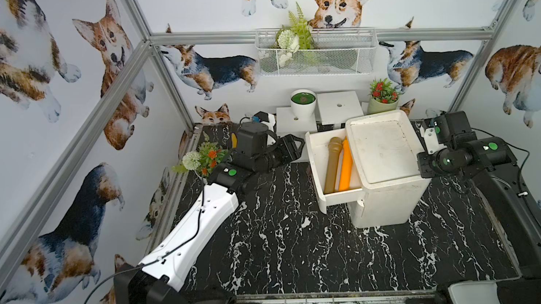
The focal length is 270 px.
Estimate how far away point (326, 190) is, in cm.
81.4
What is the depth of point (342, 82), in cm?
111.5
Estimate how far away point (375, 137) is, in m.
0.867
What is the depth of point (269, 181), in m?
1.049
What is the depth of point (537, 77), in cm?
80.4
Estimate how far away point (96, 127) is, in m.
0.672
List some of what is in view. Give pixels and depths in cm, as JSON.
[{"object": "white drawer cabinet", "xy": [383, 151], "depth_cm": 83.2}, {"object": "red flower pot plant", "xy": [383, 96], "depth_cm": 95.1}, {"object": "white cup green top", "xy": [303, 102], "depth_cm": 98.8}, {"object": "green fern white flowers", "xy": [297, 34], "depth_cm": 82.6}]
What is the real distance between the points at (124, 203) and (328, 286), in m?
0.657
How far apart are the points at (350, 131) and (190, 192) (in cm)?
63.7
